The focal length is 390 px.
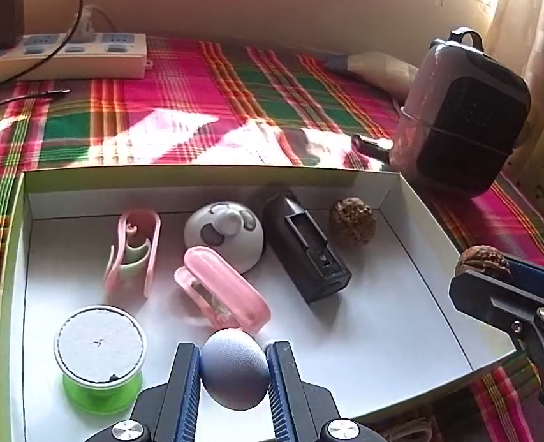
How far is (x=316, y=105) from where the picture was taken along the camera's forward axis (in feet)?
1.338

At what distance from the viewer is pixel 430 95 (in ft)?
0.928

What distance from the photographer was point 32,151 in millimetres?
233

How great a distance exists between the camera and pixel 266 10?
19.10 inches

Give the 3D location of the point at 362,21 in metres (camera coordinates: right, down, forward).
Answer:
(0.141, -0.301, 0.528)

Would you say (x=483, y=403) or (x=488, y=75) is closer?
(x=483, y=403)

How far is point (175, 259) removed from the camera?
0.200 m

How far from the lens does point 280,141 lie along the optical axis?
1.064 feet

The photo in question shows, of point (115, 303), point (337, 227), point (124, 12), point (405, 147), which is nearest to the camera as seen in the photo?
point (115, 303)

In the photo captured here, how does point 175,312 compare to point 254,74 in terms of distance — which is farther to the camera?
point 254,74

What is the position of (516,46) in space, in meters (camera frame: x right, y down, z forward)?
(0.362, -0.259, 0.454)

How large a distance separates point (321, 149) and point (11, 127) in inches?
10.01

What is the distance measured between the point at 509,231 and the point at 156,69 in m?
0.397

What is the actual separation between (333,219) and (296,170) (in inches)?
1.46

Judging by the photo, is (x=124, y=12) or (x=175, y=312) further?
(x=124, y=12)

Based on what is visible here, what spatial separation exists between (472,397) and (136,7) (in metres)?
0.530

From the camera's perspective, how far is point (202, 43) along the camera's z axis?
46.3 centimetres

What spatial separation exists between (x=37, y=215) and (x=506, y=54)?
61.1 cm

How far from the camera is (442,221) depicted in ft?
1.021

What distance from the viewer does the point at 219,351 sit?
0.107 metres

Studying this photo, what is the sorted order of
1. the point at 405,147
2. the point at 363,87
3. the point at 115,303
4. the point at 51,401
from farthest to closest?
the point at 363,87 → the point at 405,147 → the point at 115,303 → the point at 51,401

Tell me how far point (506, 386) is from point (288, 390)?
0.646 ft

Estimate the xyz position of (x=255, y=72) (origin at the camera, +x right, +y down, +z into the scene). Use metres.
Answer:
(-0.016, -0.173, 0.435)
